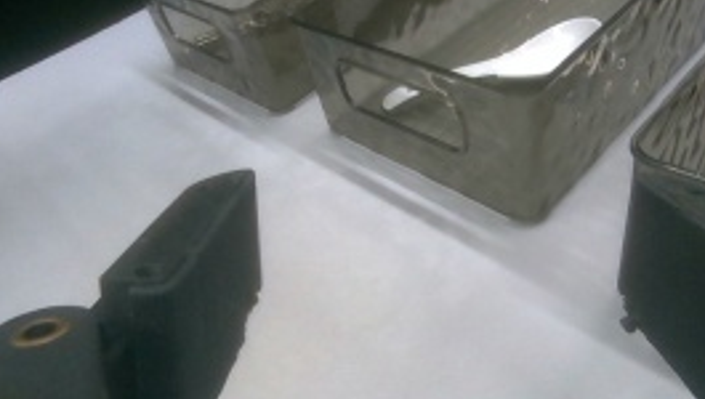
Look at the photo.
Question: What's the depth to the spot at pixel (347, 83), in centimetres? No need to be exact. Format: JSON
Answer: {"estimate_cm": 30}

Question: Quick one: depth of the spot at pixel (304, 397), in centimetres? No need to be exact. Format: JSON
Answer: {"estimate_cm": 23}

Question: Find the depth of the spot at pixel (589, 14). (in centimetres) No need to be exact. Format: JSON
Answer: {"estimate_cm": 38}

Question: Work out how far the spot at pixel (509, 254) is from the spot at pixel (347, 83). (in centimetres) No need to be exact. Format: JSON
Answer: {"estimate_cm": 12}

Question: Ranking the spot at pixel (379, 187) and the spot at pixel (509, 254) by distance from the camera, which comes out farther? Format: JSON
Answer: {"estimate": "spot at pixel (379, 187)"}

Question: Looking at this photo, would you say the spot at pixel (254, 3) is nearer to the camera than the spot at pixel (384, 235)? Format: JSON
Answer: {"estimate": false}

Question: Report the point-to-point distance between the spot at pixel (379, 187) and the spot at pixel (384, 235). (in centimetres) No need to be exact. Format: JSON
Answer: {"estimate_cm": 4}

